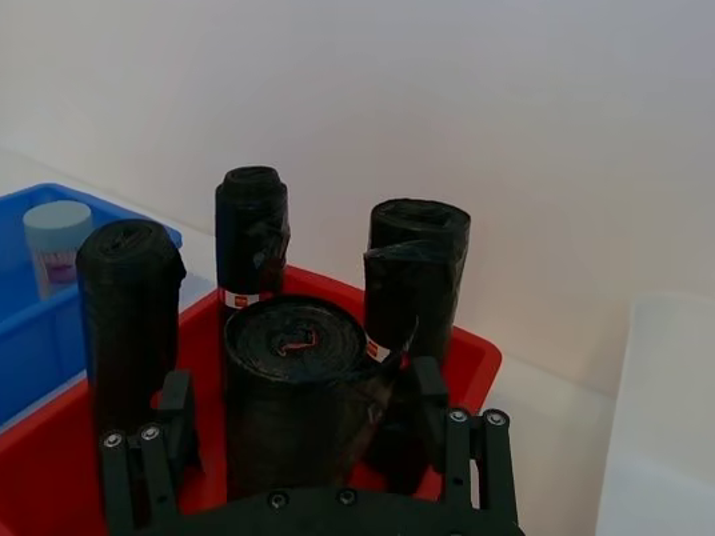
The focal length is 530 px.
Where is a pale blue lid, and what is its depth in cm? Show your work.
Pixel: (58, 226)
Endpoints: (25, 229), (91, 222)
Size in pixels = sqrt((91 - 25)^2 + (229 - 222)^2) = 66 px
Physical size ≈ 4.7 cm
Depth = focal length * physical size / size in pixels = 530 * 4.7 / 66 = 37.7 cm
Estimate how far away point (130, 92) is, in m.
0.56
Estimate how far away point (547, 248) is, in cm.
37.0
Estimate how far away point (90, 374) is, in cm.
22.9
